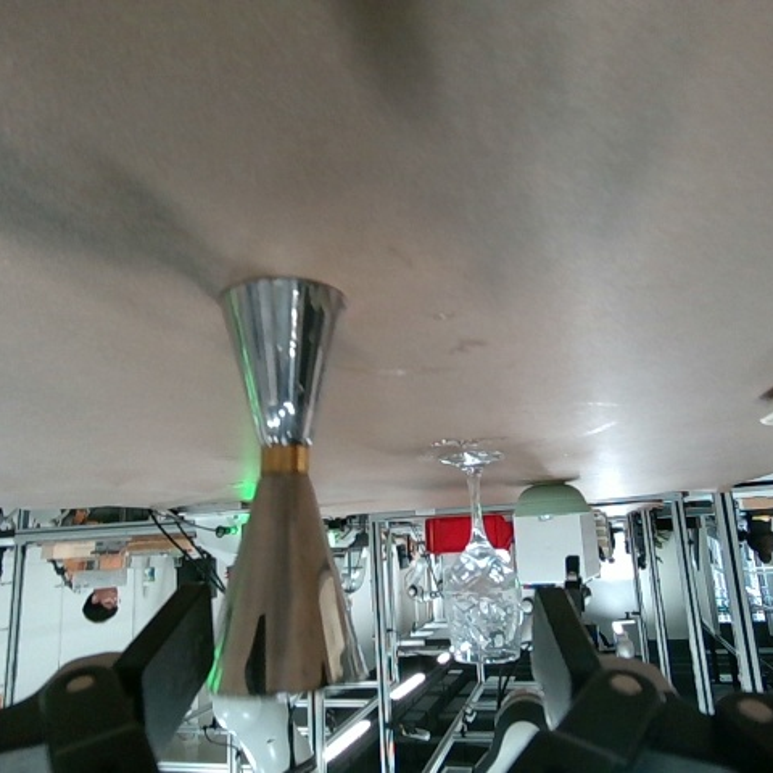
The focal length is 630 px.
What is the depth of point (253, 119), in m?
0.116
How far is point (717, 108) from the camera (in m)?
0.120
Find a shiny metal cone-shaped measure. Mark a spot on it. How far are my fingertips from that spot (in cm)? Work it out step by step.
Where the fingertips would meet: at (371, 629), depth ≈ 16.4 cm
Shiny metal cone-shaped measure: at (285, 627), depth ≈ 16.2 cm
Ahead = object depth − fingertip depth = 16.2 − 16.4 = -0.2 cm
Right of the fingertips ≈ -2.2 cm
Down from the fingertips ≈ -0.1 cm
Total distance = √(ahead² + right² + down²) = √((-0.2)² + (-2.2)² + (-0.1)²) = 2.2 cm
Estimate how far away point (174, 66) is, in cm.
10.2
